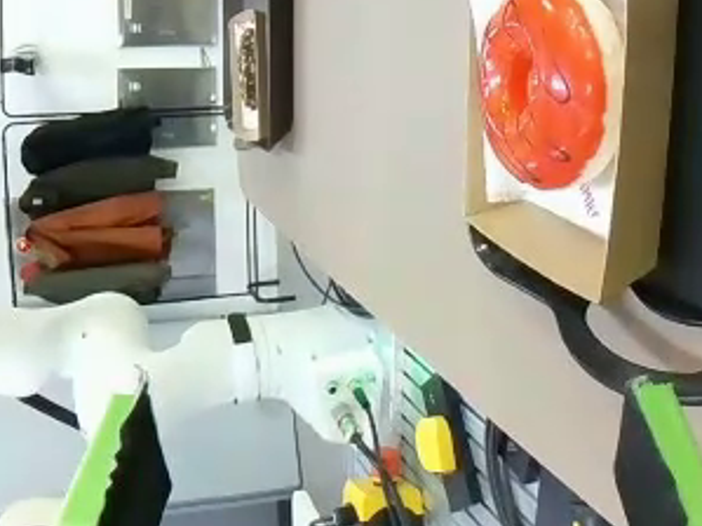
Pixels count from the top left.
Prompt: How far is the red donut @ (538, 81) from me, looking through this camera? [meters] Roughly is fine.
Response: 0.35 m.

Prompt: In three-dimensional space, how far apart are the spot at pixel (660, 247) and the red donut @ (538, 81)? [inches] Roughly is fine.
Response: 3 in.

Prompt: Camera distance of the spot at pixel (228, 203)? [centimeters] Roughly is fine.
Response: 451 cm.

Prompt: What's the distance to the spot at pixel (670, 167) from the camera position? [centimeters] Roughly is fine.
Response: 32 cm.

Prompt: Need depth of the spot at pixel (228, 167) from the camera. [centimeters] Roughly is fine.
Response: 447 cm.

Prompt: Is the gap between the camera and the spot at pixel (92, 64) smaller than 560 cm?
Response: Yes.

